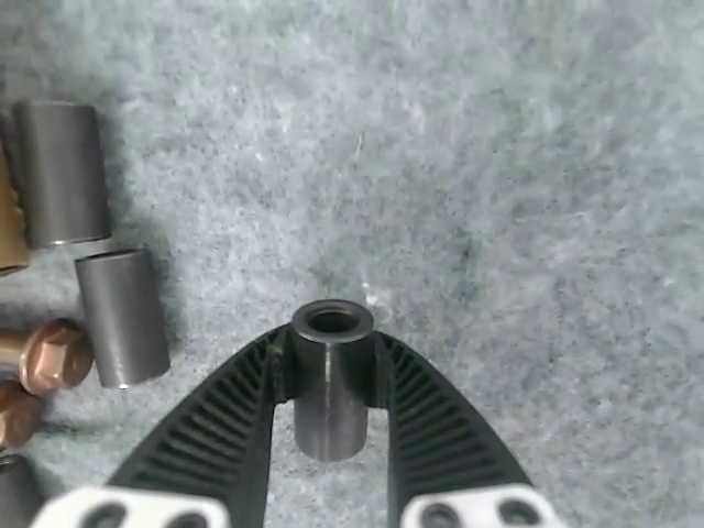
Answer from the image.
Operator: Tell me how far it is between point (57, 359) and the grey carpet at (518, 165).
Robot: Around 129 millimeters.
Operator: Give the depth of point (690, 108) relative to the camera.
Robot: Around 120 millimeters.
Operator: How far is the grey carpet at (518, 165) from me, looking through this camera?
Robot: Around 126 millimeters.
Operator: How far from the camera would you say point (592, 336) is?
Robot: Around 131 millimeters.
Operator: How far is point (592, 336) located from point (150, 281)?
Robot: Around 117 millimeters.
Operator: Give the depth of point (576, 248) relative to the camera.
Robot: Around 128 millimeters.
